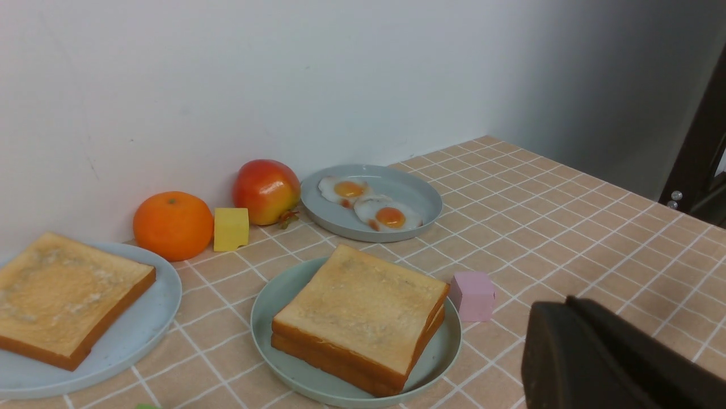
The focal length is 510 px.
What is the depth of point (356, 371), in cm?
39.7
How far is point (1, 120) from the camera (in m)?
0.433
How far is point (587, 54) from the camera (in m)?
1.102
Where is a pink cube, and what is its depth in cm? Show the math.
Location: (472, 294)
Endpoints: (472, 271), (472, 321)
Size in pixels = 321 − 271 = 50 px
Real size ≈ 4.7 cm
Depth = focal length × real size / size in pixels = 510 × 4.7 / 50 = 47.9 cm
